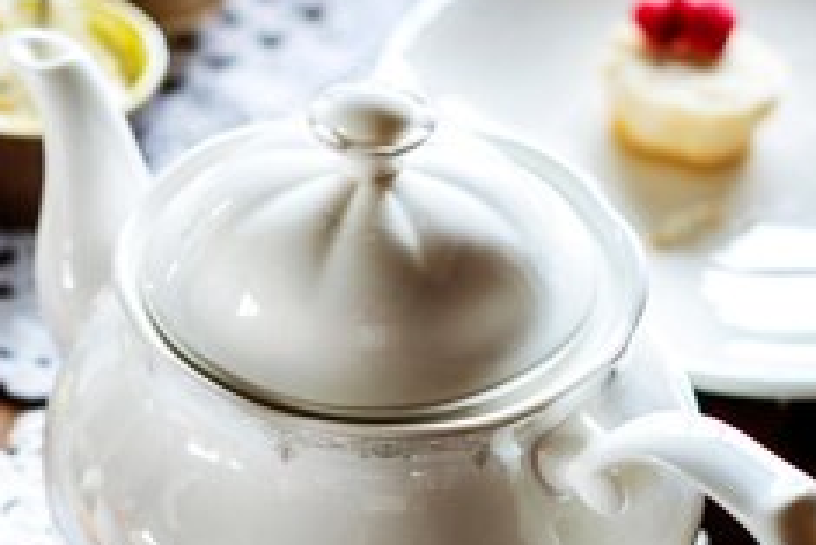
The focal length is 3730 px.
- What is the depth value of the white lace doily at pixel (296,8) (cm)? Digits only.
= 114.7
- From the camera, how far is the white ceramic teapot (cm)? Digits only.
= 82.3
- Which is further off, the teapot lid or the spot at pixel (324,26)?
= spot at pixel (324,26)
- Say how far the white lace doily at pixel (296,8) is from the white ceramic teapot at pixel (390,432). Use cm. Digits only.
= 34.6
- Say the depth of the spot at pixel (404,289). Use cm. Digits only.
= 82.6
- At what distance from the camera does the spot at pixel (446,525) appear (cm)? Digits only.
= 83.3
